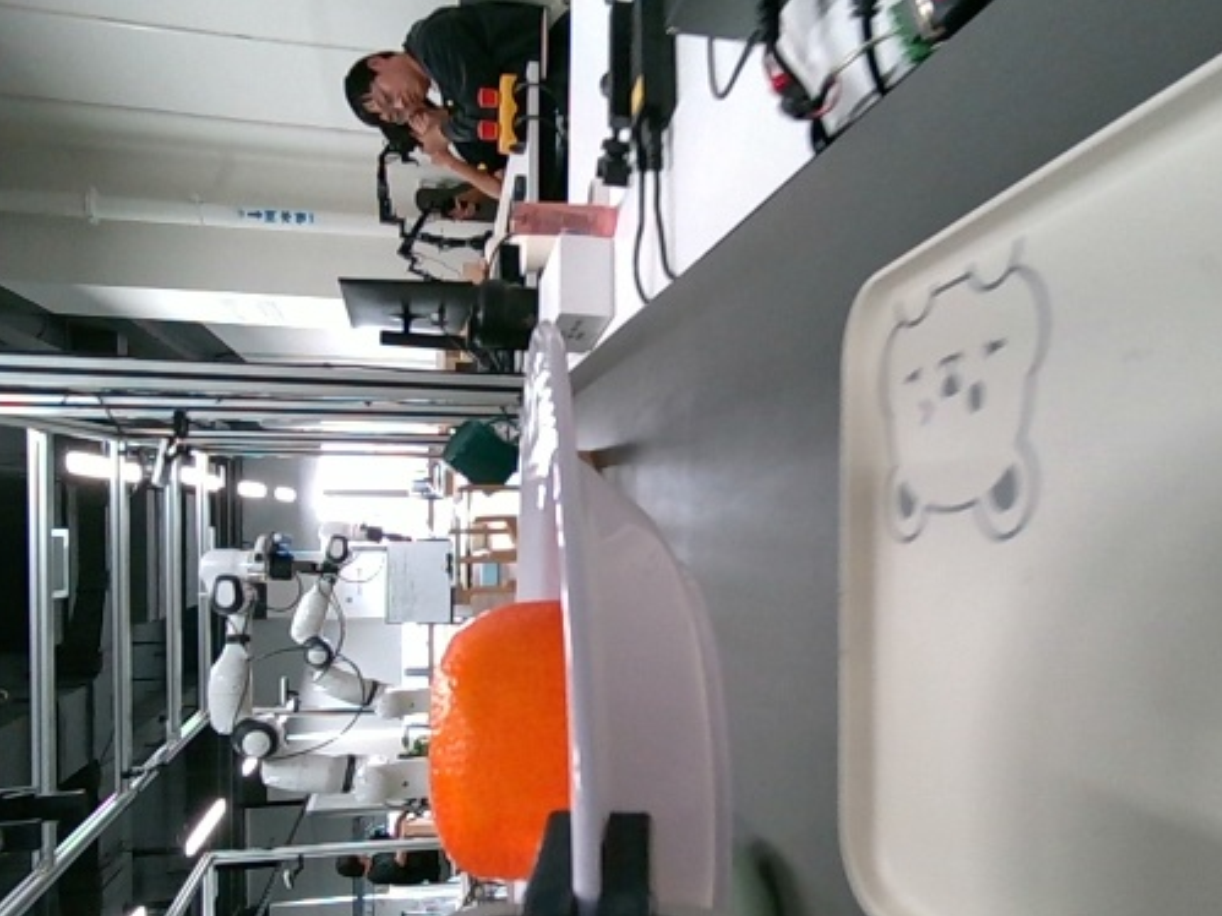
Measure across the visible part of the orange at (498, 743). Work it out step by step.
Physical span ≈ 5.8 cm
Endpoints: (493, 607), (504, 876)
Span in the image = √((504 - 493)² + (876 - 607)²) = 269 px
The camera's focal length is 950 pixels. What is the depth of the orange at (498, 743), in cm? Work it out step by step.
Distance = focal length × physical span / span in the image = 950 × 5.8 / 269 = 20.5 cm
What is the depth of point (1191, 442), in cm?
24.1
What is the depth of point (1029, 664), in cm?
30.5
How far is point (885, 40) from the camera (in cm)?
41.1
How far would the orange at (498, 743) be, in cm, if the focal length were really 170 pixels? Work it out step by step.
Distance = focal length × physical span / span in the image = 170 × 5.8 / 269 = 3.7 cm
